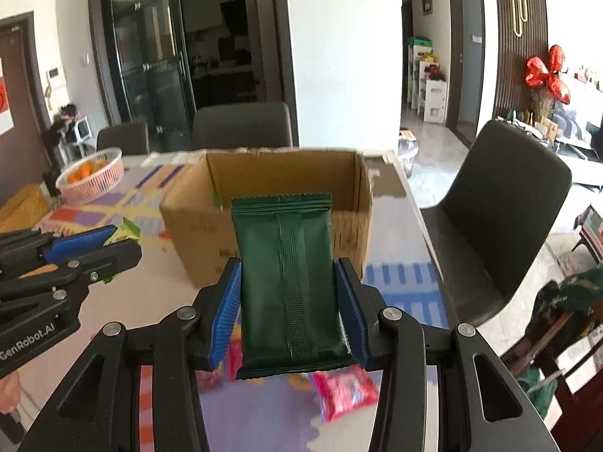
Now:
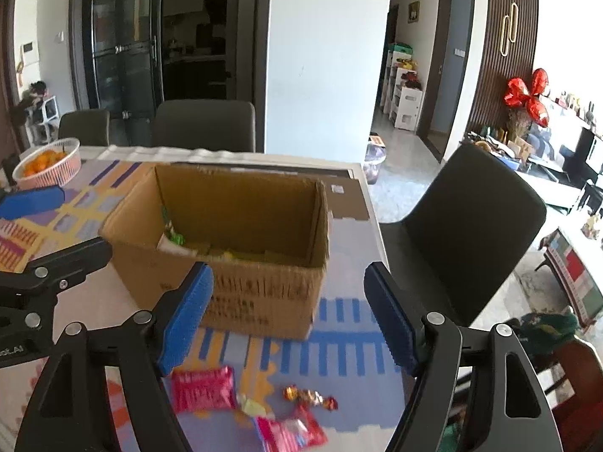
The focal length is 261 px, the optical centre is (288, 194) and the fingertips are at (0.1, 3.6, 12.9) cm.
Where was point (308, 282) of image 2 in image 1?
[357, 228]
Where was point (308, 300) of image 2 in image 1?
[358, 248]
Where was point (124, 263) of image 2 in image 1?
[183, 234]
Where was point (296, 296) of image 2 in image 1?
[347, 245]
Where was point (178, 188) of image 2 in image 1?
[230, 169]
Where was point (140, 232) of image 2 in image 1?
[198, 204]
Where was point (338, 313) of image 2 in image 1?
[385, 276]
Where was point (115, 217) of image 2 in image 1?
[173, 195]
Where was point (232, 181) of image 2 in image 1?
[279, 158]
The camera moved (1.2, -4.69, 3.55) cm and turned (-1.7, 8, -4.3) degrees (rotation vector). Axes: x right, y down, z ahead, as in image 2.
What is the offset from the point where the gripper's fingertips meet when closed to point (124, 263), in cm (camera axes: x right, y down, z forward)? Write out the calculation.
Match in image 1: (183, 234)
Lens distortion: too large to triangulate
Depth by eye ≈ 23.0 cm
Right of the camera ≈ -17.5 cm
Down from the camera ≈ 7.4 cm
From the fingertips = (right, down, depth) - fingertips = (-17.5, 7.4, 23.0) - (0.1, 3.6, 12.9) = (-17.6, 3.8, 10.1) cm
Between the fingers? no
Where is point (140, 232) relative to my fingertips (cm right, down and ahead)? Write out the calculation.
Match in image 1: (198, 204)
Lens distortion: too large to triangulate
Depth by eye ≈ 30.1 cm
Right of the camera ≈ -19.5 cm
Down from the camera ≈ 5.0 cm
From the fingertips = (right, down, depth) - fingertips = (-19.5, 5.0, 30.1) - (0.1, 3.6, 12.9) = (-19.6, 1.4, 17.2) cm
Between the fingers? no
